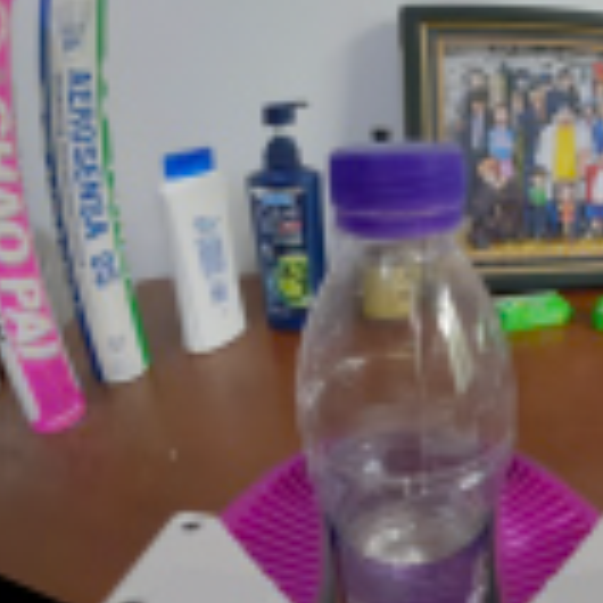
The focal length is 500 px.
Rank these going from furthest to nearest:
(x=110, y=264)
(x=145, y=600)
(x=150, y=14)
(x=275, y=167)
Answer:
1. (x=150, y=14)
2. (x=275, y=167)
3. (x=110, y=264)
4. (x=145, y=600)

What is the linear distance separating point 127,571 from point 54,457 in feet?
0.488

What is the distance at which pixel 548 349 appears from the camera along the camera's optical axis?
17.16 inches

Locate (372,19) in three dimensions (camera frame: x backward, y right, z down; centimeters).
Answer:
(-54.6, 7.5, -34.9)

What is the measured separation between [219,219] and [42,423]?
0.874ft

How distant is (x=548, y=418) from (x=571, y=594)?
1.051ft

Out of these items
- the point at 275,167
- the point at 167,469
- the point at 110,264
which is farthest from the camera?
the point at 275,167

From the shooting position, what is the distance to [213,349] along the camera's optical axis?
0.522 m

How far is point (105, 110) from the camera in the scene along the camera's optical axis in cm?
40.0

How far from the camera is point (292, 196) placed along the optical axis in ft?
1.565

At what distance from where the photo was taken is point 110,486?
1.114 feet

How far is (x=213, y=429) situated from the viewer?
0.398m

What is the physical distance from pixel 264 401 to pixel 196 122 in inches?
15.95

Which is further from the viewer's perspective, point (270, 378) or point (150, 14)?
point (150, 14)

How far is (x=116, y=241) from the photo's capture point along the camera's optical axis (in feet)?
1.436

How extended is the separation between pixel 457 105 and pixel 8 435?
0.597 m

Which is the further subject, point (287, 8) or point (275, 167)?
point (287, 8)

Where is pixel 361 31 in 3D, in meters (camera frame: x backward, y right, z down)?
(-0.554, 0.062, -0.336)

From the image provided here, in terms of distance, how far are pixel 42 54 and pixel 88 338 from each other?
26.6cm

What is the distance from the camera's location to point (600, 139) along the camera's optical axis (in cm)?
49.0

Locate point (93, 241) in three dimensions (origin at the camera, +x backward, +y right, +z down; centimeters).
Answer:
(-42.1, -19.1, -4.8)

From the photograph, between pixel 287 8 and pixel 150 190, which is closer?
pixel 287 8

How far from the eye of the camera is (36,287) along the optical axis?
374mm
